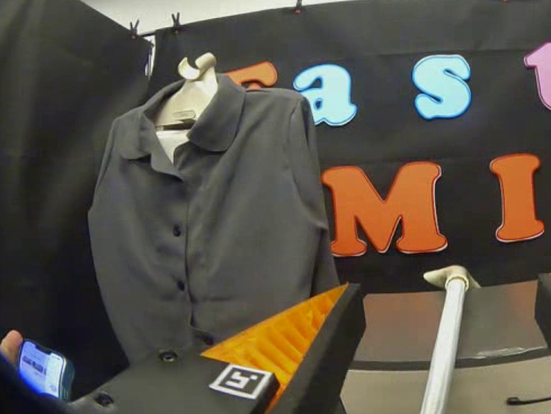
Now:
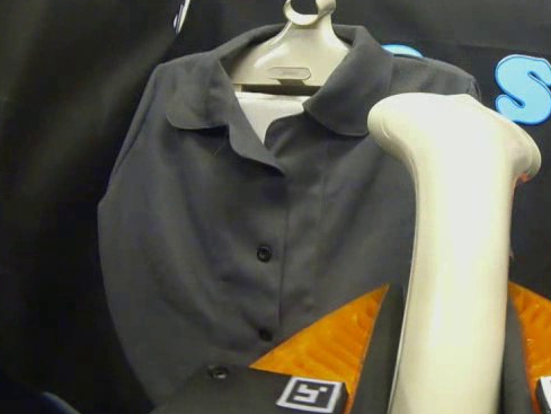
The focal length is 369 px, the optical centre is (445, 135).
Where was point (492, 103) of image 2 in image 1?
[412, 103]
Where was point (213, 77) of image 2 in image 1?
[141, 124]
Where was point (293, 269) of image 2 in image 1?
[191, 239]
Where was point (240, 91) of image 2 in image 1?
[160, 130]
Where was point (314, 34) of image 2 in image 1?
[200, 85]
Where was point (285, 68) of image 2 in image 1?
[182, 111]
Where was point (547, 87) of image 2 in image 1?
[463, 81]
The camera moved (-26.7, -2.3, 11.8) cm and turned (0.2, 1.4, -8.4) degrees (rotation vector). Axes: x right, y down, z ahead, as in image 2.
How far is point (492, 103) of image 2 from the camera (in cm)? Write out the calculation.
Match in image 1: (412, 103)
Lens distortion: small
Corrected for the turn = (412, 103) rotated by (-0.2, -1.4, 8.4) degrees = (408, 99)
Disparity in x = 408 − 492 = -84 px
Pixels from centre = 408 − 445 = -37 px
Depth = (focal length × move right − pixels from centre × move ahead) / disparity = (369 × (-26.7) − (-37) × 11.8) / (-84) = (-9852.3 − (-436.6)) / (-84) = -9415.7 / (-84) = 112.1 cm
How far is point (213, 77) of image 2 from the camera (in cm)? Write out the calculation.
Match in image 1: (141, 124)
Lens distortion: too large to triangulate
Estimated depth ≈ 34.8 cm
